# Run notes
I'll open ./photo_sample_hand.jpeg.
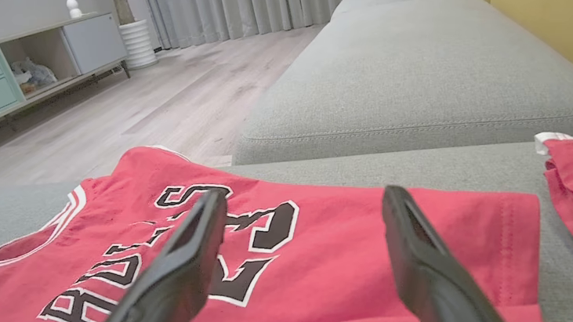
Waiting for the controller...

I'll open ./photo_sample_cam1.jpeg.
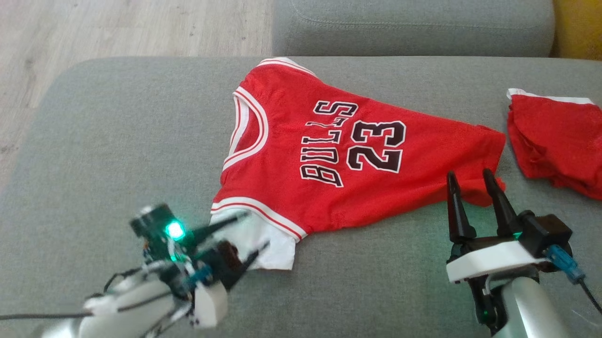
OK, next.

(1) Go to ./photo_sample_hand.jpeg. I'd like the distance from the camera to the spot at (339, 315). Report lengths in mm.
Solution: 189 millimeters
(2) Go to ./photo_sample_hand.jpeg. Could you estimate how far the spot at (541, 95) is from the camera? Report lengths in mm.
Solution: 492 millimeters
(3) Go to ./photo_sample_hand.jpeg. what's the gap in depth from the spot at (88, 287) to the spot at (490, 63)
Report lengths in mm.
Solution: 340 millimeters
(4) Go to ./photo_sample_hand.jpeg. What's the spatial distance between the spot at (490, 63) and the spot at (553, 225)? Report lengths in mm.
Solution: 441 millimeters
